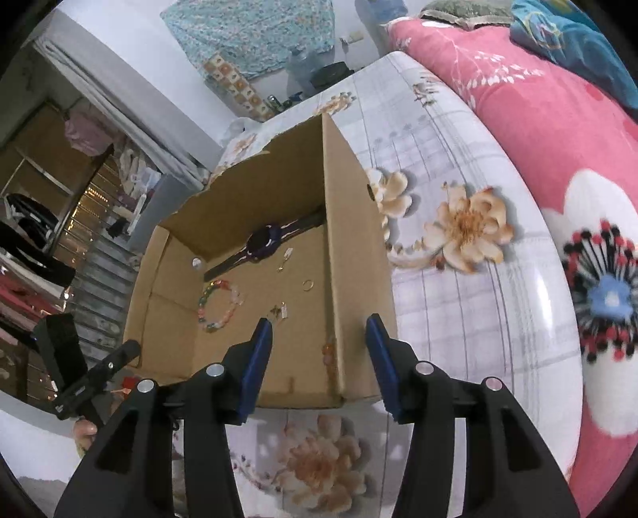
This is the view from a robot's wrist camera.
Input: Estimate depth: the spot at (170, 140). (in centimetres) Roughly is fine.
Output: Maybe 144 centimetres.
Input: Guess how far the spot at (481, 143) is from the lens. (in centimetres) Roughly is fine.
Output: Somewhere near 19 centimetres.
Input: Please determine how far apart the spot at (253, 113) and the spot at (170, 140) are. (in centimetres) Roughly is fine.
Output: My estimate is 72 centimetres.
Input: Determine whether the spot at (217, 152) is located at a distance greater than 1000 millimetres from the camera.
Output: yes
